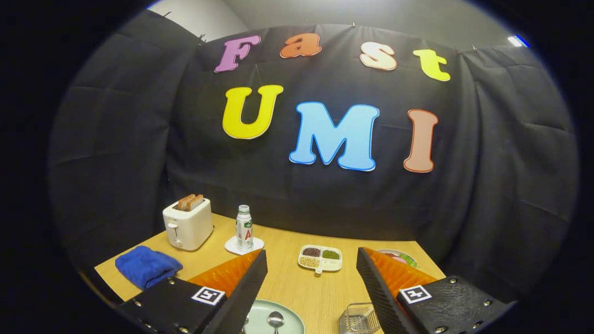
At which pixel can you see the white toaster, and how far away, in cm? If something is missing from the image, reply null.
(188,225), 53.4 centimeters

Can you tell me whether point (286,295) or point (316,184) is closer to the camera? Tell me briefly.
Should be point (286,295).

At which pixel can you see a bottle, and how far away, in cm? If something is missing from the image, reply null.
(244,229), 60.1 centimeters

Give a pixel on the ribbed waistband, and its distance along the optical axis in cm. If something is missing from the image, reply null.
null

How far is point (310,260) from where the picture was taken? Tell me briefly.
Roughly 57.0 centimeters.

